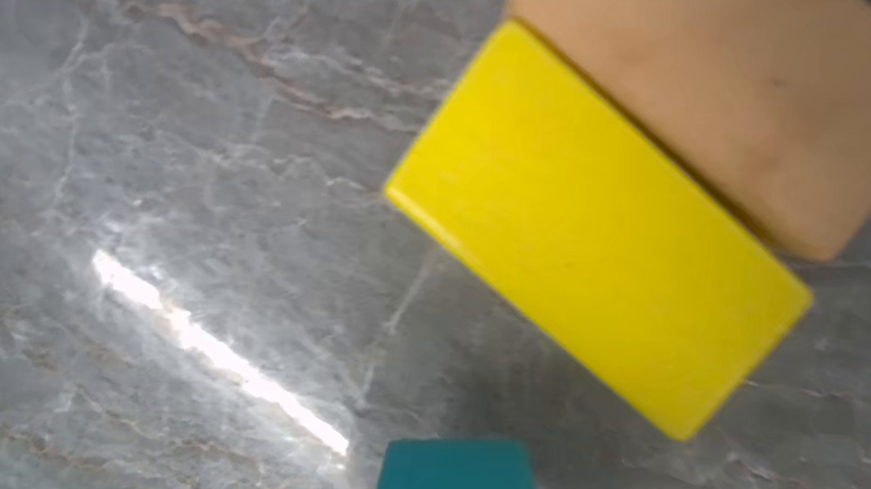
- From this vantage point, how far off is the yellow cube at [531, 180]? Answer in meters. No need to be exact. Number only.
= 0.08
